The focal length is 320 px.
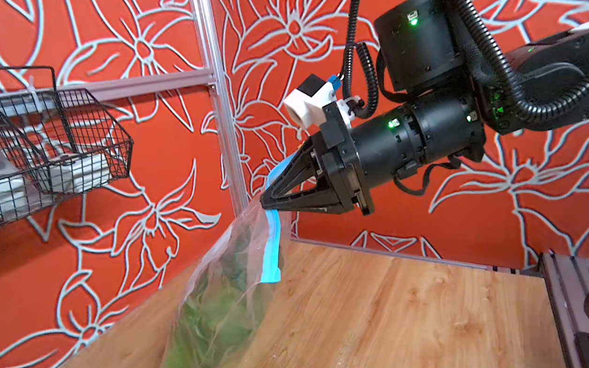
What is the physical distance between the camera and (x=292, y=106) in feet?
0.945

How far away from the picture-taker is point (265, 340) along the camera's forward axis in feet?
1.645

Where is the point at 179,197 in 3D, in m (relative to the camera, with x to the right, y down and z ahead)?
(-0.275, 0.033, 0.766)

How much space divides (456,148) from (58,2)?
2.102ft

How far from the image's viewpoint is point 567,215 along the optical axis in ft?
1.868

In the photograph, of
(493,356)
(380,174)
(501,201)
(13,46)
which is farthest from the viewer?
(501,201)

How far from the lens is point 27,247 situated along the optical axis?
0.503 meters

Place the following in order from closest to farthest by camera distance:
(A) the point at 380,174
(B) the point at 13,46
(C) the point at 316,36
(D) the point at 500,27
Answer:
(A) the point at 380,174, (B) the point at 13,46, (D) the point at 500,27, (C) the point at 316,36

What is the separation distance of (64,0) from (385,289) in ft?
2.373

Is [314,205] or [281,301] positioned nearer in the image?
[314,205]

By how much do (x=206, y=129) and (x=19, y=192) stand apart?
494mm

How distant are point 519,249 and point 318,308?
1.395ft

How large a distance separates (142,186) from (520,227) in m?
0.774

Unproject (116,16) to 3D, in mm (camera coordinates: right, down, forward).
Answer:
(-337, -294, 627)

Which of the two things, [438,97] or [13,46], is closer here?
[438,97]

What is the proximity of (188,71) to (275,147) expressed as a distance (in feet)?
0.858

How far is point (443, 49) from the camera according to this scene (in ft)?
0.778

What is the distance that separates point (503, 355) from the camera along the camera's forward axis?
414 mm

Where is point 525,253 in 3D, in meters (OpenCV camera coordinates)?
(0.466, 0.132, 0.622)

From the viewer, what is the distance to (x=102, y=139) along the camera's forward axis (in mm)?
599

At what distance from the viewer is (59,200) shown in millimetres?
417

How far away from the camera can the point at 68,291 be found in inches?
21.76

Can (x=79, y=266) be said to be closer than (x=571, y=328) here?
No
